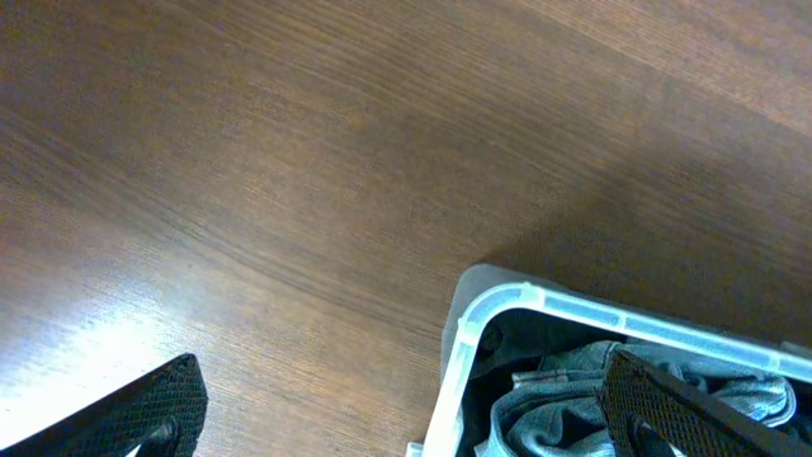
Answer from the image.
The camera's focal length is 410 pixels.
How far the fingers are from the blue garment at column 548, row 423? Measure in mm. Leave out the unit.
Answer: 138
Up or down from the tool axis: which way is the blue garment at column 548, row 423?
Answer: down
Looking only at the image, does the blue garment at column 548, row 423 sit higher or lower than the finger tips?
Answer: lower
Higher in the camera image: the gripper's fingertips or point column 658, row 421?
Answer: the gripper's fingertips
